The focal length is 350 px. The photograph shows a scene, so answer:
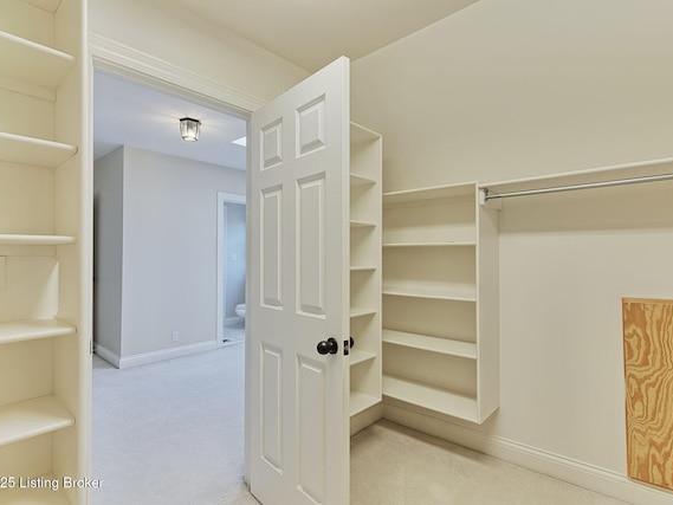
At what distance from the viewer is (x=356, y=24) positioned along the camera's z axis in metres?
2.20

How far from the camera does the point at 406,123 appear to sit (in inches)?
99.8

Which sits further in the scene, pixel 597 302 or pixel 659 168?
pixel 597 302

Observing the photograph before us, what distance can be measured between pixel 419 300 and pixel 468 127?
1.22 meters

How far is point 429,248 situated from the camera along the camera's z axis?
2.42 meters

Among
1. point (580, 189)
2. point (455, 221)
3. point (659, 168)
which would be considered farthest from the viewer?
point (455, 221)

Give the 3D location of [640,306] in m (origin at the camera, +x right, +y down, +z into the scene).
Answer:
(1.52, 0.27, 1.70)

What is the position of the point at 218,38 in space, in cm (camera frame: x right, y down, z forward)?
(-67, -122, 204)

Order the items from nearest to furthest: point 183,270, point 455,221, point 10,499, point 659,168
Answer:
point 10,499
point 659,168
point 455,221
point 183,270

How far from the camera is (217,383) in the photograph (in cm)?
373

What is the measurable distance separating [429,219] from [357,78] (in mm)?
1282

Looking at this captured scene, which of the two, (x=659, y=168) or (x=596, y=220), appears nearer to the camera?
(x=659, y=168)

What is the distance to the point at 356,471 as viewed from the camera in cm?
211

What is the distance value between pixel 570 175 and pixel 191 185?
4.41 metres

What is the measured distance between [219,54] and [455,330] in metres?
2.23

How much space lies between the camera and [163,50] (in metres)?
1.80

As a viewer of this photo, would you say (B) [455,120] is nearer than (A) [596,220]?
No

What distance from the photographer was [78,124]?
1.20 metres

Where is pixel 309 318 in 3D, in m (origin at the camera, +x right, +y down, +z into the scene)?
(-0.12, 0.30, 1.61)

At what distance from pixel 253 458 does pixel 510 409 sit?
1.55m

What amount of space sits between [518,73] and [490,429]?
2.20 metres

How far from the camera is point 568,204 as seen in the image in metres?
1.91

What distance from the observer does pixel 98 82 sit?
270cm
